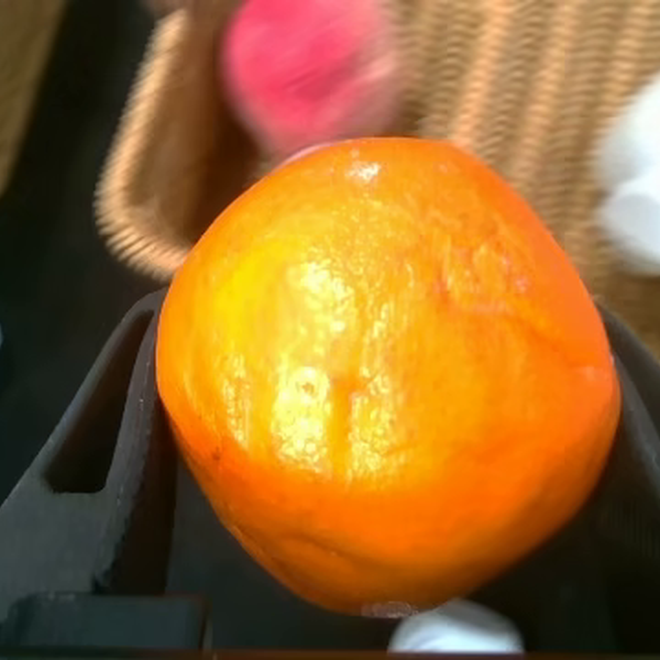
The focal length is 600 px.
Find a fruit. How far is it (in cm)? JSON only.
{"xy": [385, 367], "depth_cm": 7.5}
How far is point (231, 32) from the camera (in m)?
0.205
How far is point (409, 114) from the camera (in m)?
0.261
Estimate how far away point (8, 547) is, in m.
0.071
